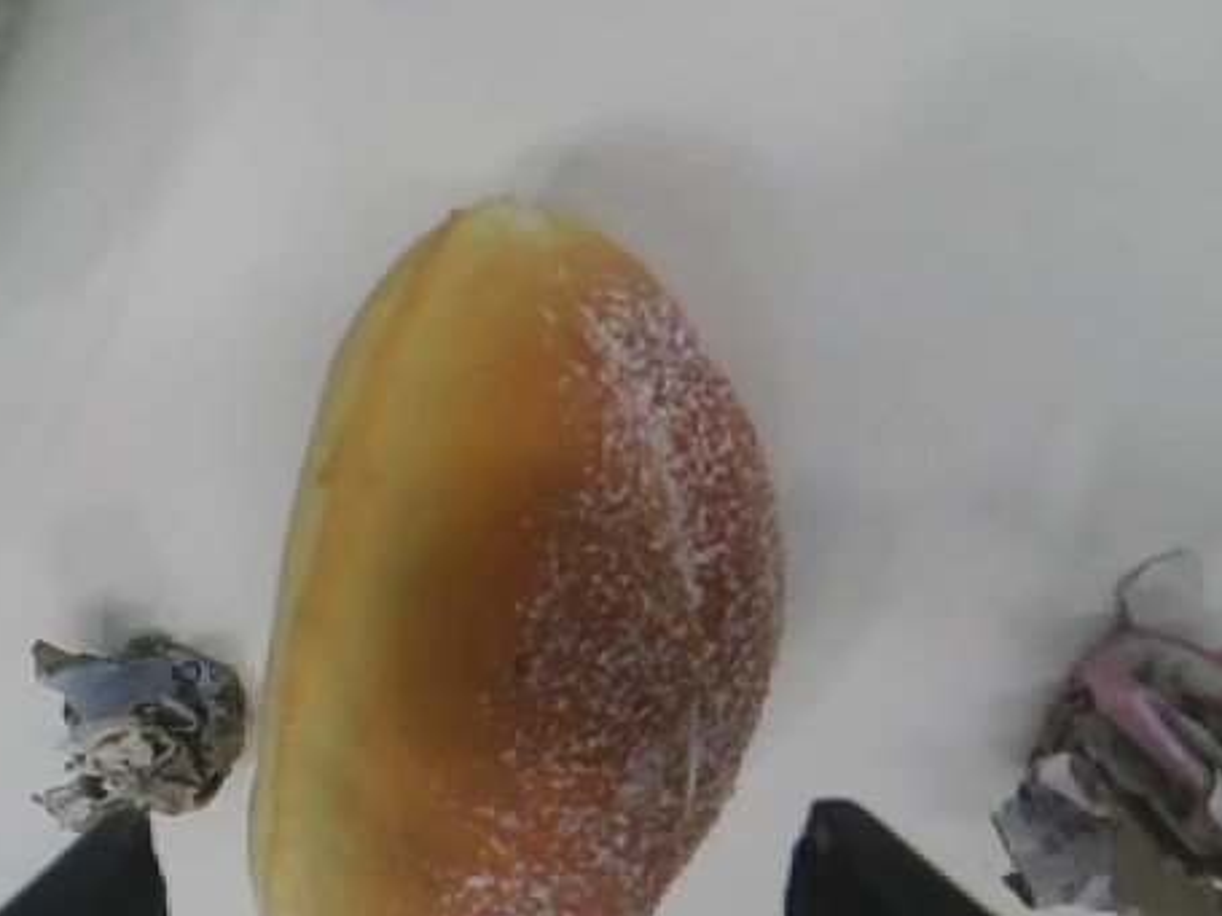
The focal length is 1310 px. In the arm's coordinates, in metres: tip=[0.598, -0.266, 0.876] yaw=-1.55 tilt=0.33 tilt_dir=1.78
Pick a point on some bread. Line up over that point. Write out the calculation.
Bread: pixel (522, 605)
Spot straight below the gripper: (534, 705)
Offset right in the image ≈ -0.003 m
Offset up in the image ≈ 0.010 m
Image right, in the arm's axes = (cos(yaw), sin(yaw)) = (cos(-1.55), sin(-1.55)) = (0.021, -1.000)
Image up, in the arm's axes = (-sin(yaw), cos(yaw)) = (1.000, 0.021)
Move = offset right · image right + offset up · image up = -0.003 · (0.021, -1.000) + 0.010 · (1.000, 0.021) = (0.010, 0.003) m
New position = tip + move = (0.598, -0.266) + (0.010, 0.003) = (0.608, -0.263) m
Length of the move = √(0.010² + 0.003²) = 0.010 m
Already lined up (within 0.02 m)? 0.010 < 0.02, so yes
